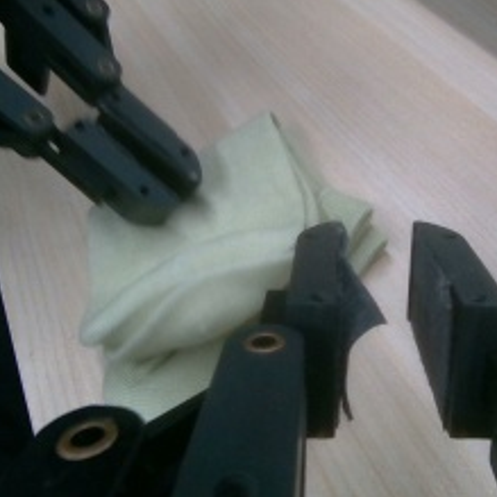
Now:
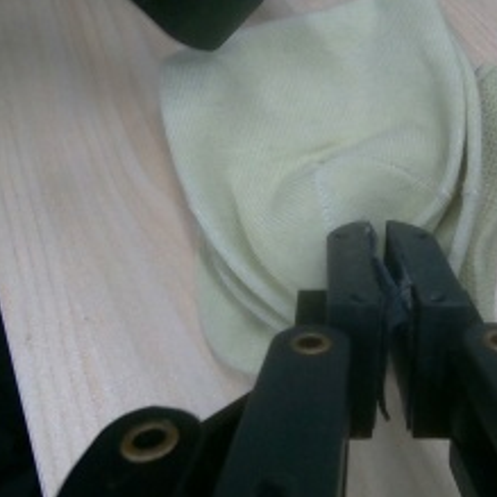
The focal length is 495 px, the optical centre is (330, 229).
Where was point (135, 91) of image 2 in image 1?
hidden
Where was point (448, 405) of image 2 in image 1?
on the gripper
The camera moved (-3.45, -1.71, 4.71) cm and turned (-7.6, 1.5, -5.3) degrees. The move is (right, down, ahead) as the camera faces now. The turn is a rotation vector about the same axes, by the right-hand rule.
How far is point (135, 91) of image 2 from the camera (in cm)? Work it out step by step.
Same point in image 1: hidden, so can't triangulate
Depth ≈ 15.6 cm
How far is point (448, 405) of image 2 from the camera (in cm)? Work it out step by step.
Same point in image 1: it moves with the camera, so can't triangulate
Depth ≈ 7.2 cm
